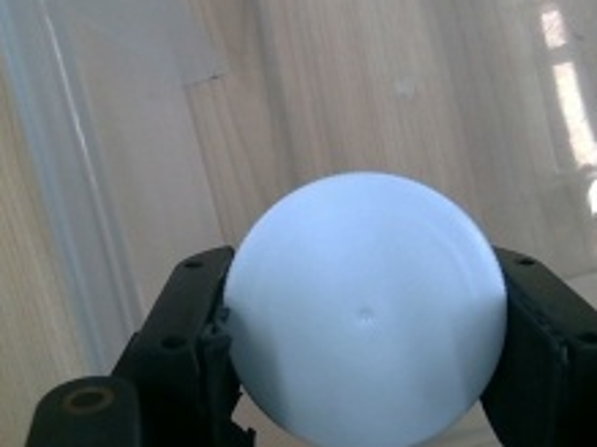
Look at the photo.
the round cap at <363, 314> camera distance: 7.2 centimetres.
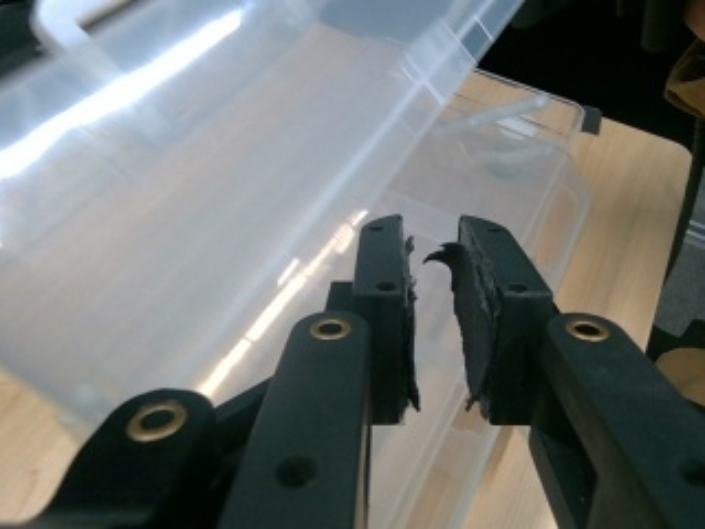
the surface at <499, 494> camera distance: 32.0 centimetres.
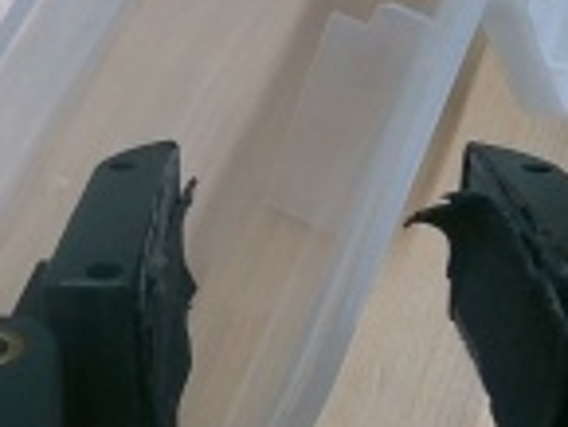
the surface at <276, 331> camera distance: 22.7 centimetres.
